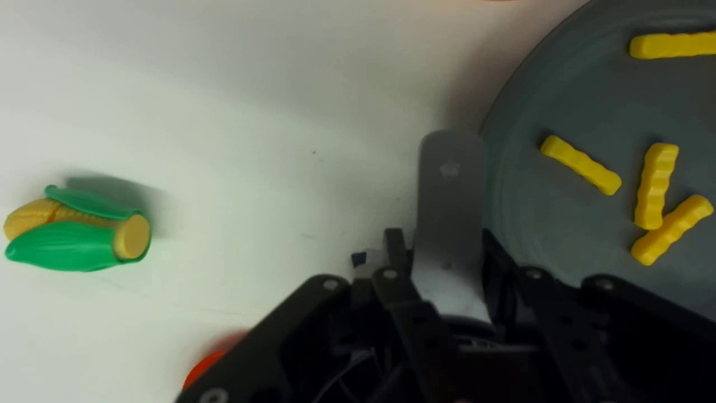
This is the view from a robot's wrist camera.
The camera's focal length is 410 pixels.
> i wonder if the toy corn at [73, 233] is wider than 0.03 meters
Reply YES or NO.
YES
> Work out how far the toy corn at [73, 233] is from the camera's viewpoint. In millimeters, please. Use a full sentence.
The range from the camera to the toy corn at [73, 233] is 223 millimeters.
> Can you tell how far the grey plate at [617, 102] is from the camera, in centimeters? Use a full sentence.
Relative to the camera, the grey plate at [617, 102] sits at a depth of 24.5 centimeters.
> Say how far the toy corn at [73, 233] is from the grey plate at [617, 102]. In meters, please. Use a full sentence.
The actual distance between the toy corn at [73, 233] and the grey plate at [617, 102] is close to 0.319 meters.
